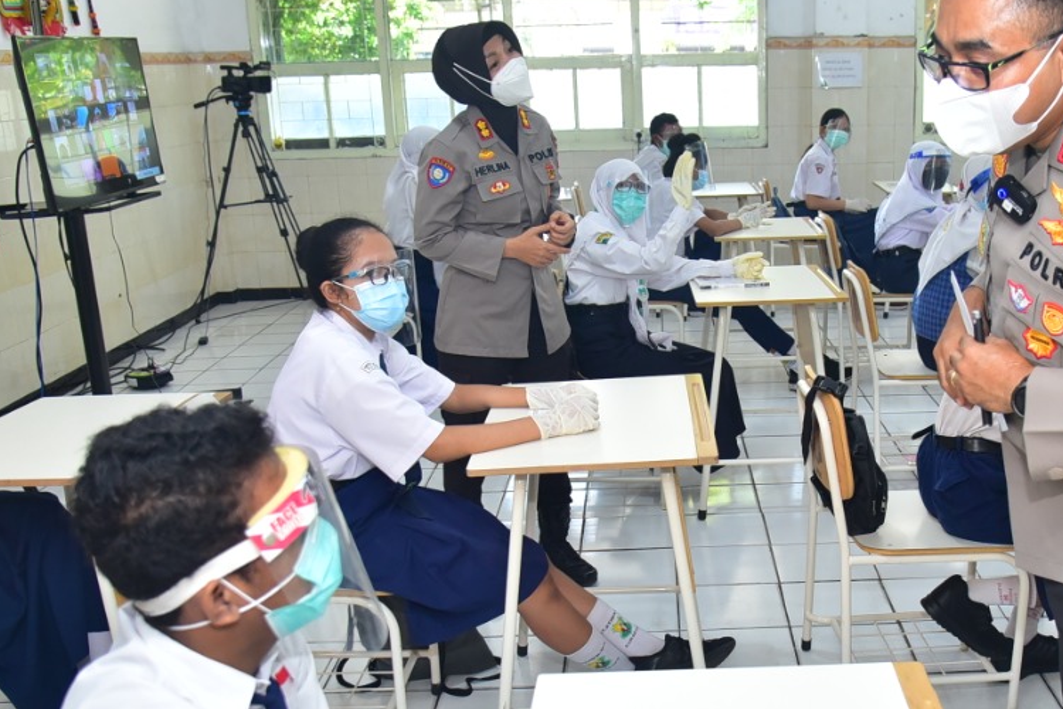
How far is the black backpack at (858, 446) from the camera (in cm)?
256.6
